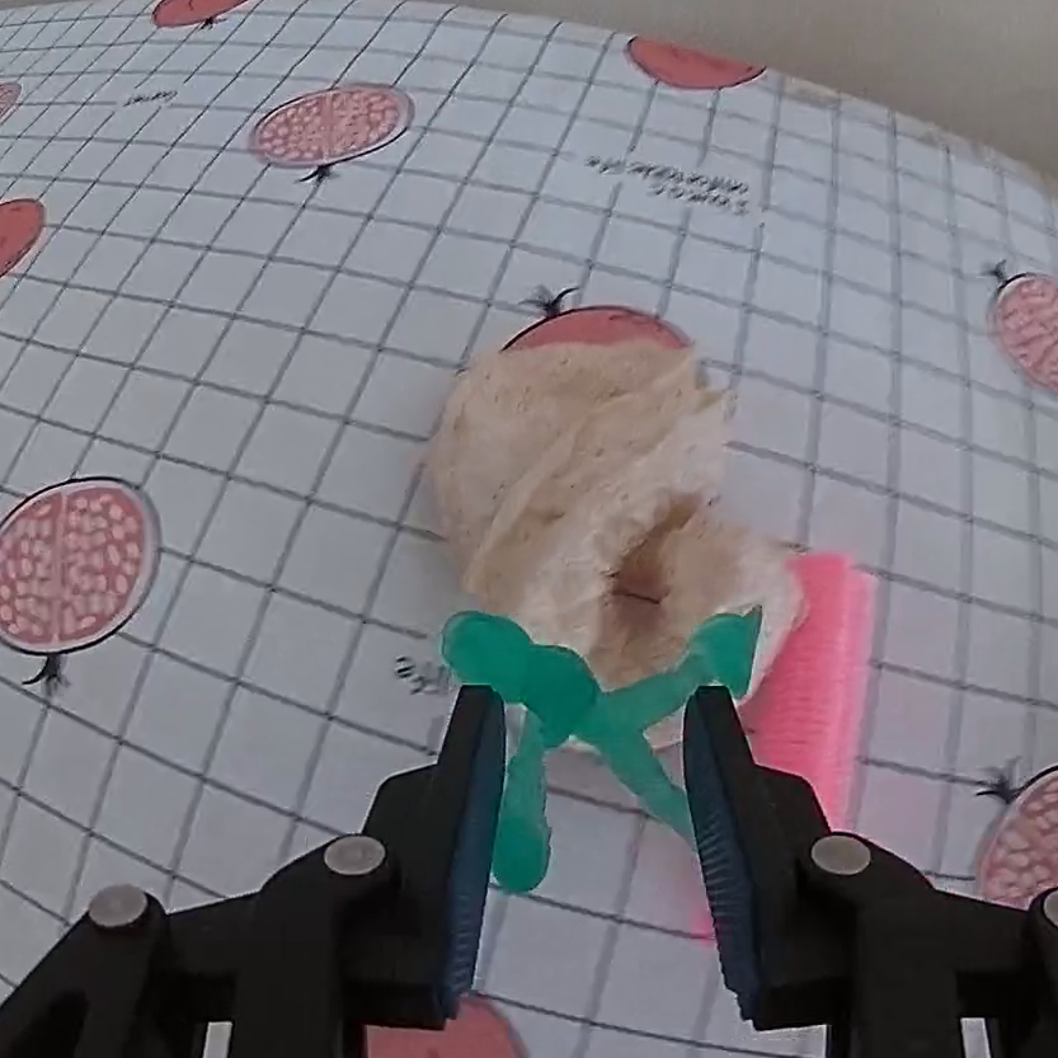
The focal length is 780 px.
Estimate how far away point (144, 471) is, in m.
0.223
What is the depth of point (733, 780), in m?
0.089
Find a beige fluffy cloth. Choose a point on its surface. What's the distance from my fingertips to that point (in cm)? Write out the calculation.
Where the fingertips would meet: at (584, 716), depth ~ 13.1 cm
Beige fluffy cloth: at (572, 460), depth ~ 18.4 cm
Ahead = object depth - fingertip depth = 18.4 - 13.1 = 5.3 cm
Right of the fingertips ~ -0.3 cm
Down from the fingertips ~ -4.7 cm
Total distance = sqrt(ahead**2 + right**2 + down**2) = sqrt(5.3**2 + (-0.3)**2 + (-4.7)**2) = 7.1 cm
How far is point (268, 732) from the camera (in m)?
0.193
